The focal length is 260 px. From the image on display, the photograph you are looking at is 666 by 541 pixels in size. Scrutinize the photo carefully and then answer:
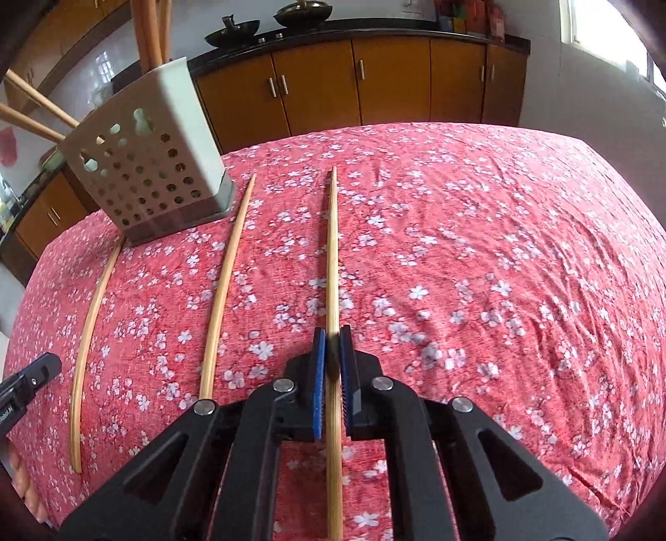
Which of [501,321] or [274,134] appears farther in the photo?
[274,134]

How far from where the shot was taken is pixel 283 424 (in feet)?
0.200

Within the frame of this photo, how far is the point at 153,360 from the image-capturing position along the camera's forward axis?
132mm

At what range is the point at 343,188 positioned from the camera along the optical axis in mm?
210

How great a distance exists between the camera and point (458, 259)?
5.89 inches

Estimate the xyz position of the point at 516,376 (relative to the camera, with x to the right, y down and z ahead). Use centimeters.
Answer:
(9.5, 5.5, 9.9)

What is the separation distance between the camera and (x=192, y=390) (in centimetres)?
11.9

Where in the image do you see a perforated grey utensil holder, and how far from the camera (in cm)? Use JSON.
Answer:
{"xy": [146, 167], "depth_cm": 15.2}

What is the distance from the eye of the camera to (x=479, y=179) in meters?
0.201

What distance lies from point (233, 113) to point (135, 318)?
1243 millimetres

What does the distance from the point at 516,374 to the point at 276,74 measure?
4.324ft

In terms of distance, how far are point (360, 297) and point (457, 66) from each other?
1529mm

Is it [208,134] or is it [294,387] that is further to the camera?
[208,134]

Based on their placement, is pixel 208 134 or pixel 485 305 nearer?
pixel 485 305

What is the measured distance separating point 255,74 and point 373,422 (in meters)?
1.320

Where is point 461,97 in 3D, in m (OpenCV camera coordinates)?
(0.745, -0.998, 1.097)

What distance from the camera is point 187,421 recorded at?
5.4 centimetres

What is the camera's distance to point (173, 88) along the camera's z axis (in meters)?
0.116
